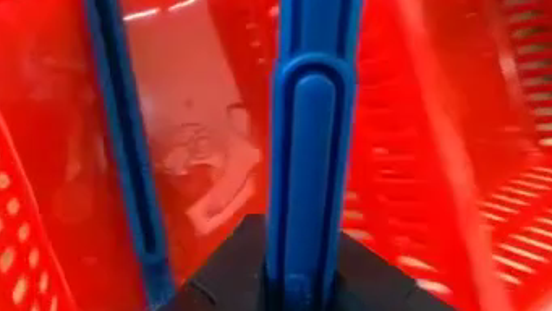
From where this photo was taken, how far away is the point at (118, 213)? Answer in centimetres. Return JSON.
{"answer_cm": 15.1}
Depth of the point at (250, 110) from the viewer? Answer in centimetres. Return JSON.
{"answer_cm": 17.2}
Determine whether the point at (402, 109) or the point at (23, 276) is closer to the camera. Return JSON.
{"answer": "point at (23, 276)"}
